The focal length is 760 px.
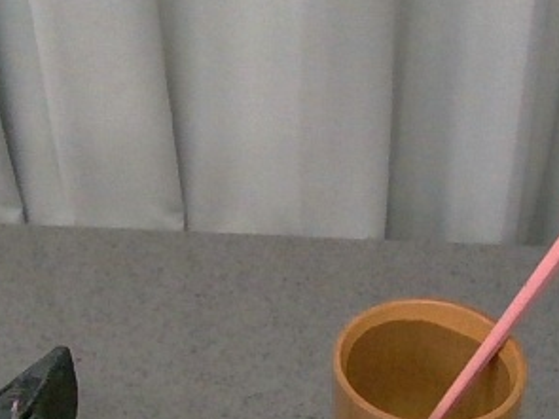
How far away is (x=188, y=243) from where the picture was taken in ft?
2.069

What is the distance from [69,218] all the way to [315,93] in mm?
249

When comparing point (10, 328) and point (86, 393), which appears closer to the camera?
point (86, 393)

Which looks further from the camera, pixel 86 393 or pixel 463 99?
pixel 463 99

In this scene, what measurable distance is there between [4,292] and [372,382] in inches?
13.16

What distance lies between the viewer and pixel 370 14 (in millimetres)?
543

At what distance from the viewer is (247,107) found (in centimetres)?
59.9

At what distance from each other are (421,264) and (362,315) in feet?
0.902

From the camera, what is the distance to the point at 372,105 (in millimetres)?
582

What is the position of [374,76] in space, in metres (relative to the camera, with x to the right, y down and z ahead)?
(0.072, -0.101, 0.570)

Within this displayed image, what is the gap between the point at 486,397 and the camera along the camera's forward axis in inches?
13.31

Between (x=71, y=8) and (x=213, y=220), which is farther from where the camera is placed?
(x=213, y=220)

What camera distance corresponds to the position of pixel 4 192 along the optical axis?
65.6cm

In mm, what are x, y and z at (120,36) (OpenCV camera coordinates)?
(-116, -127, 556)

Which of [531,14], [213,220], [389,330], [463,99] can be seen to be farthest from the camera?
[213,220]

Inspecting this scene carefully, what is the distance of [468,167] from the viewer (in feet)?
2.018

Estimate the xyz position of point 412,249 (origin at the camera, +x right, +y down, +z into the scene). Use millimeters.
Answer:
(110, 33, 622)

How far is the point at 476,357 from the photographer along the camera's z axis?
32.6cm

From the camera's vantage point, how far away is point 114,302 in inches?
22.37

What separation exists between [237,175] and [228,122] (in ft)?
0.158

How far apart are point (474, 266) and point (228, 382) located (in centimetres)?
22.7

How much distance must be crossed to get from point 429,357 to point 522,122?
0.279 meters

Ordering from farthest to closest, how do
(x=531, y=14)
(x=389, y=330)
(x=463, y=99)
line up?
(x=463, y=99) > (x=531, y=14) > (x=389, y=330)
